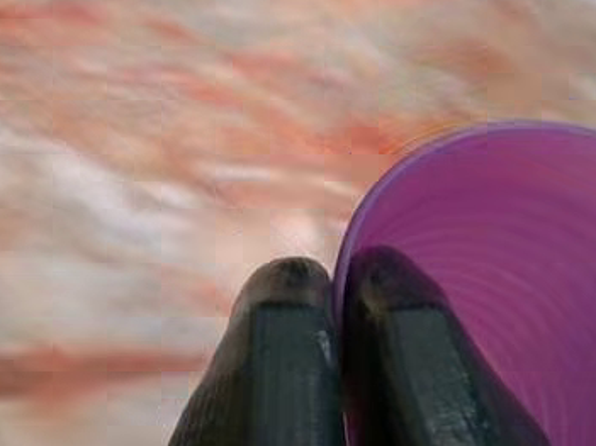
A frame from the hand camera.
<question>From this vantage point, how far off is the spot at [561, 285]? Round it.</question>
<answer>13 centimeters</answer>
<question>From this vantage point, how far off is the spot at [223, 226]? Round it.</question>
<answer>28 centimeters</answer>
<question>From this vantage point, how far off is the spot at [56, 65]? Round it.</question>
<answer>34 centimeters</answer>
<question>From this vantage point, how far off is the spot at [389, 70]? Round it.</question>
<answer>41 centimeters</answer>
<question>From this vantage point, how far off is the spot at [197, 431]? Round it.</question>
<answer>6 centimeters</answer>
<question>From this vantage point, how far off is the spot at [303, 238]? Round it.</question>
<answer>29 centimeters</answer>
